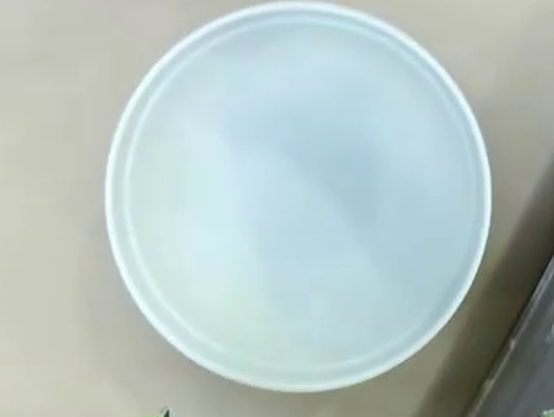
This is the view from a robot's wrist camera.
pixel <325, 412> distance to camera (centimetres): 24.0
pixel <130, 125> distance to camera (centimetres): 19.1
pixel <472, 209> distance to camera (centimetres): 18.2
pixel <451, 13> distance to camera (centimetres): 21.8
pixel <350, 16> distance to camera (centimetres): 17.7
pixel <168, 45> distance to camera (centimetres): 23.4
